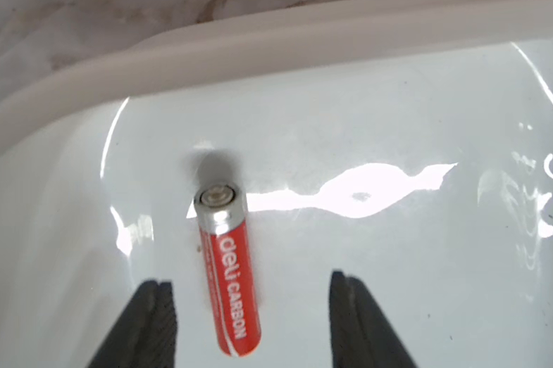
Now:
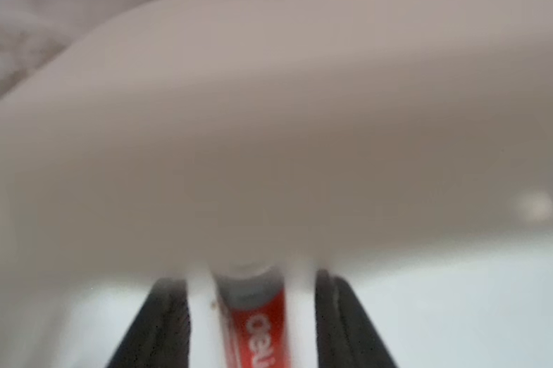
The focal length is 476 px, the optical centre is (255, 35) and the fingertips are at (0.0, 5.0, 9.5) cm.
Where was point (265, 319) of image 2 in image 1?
[232, 241]
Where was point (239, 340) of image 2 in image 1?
[216, 260]
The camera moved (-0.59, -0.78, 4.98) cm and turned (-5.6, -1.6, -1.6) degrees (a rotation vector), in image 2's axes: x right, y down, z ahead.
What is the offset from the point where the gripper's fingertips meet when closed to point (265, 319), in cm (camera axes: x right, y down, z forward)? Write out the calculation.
In image 1: (232, 241)
Lens distortion: small
Corrected for the turn = (232, 241) rotated by (5.6, 1.6, 1.6) degrees = (241, 187)
Disparity in y = 187 − 319 = -132 px
Pixels from centre = 187 − 35 = 152 px
Depth = (focal length × move down − pixels from centre × move ahead) / disparity = (476 × (-0.78) − 152 × 4.98) / (-132) = (-371.28 − 756.96) / (-132) = -1128.24 / (-132) = 8.5 cm
Right of the camera ≈ 0.2 cm
Down from the camera ≈ 4.8 cm
From the fingertips = (right, down, depth) − fingertips = (0.2, 4.8, 8.5) − (0.0, 5.0, 9.5) = (0.2, -0.2, -1.0) cm
Between the fingers? yes
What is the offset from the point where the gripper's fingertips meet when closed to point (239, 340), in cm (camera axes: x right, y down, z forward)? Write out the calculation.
In image 1: (216, 260)
Lens distortion: small
Corrected for the turn = (216, 260) rotated by (5.6, 1.6, 1.6) degrees = (225, 204)
Disparity in y = 204 − 340 = -136 px
Pixels from centre = 204 − 35 = 169 px
Depth = (focal length × move down − pixels from centre × move ahead) / disparity = (476 × (-0.78) − 169 × 4.98) / (-136) = (-371.28 − 841.62) / (-136) = -1212.9 / (-136) = 8.9 cm
Right of the camera ≈ -0.3 cm
Down from the camera ≈ 5.3 cm
From the fingertips = (right, down, depth) − fingertips = (-0.3, 5.3, 8.9) − (0.0, 5.0, 9.5) = (-0.3, 0.3, -0.6) cm
Between the fingers? yes
